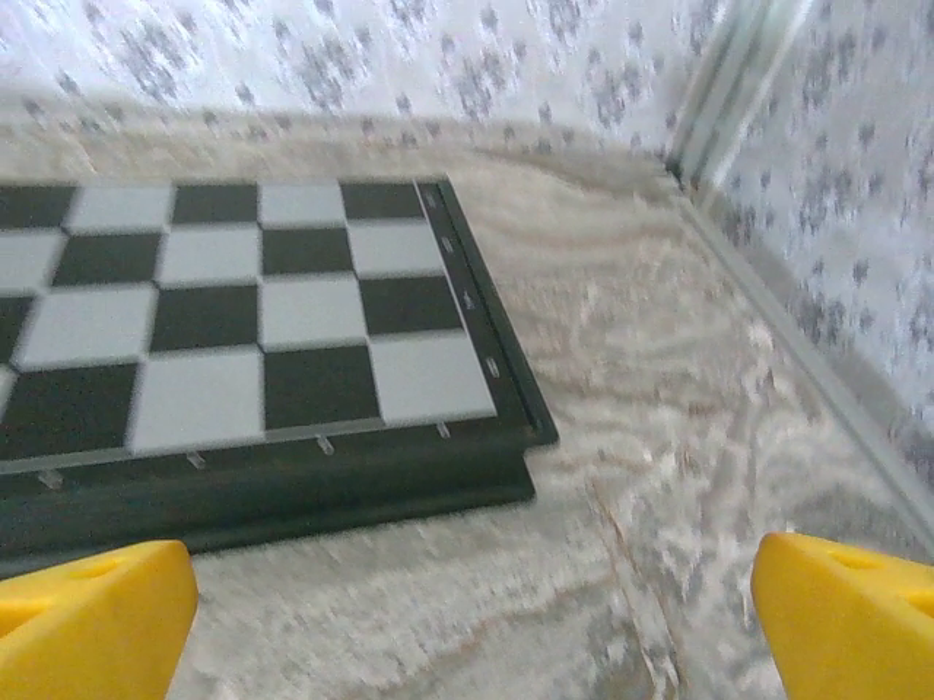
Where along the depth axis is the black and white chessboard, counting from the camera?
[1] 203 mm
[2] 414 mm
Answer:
1
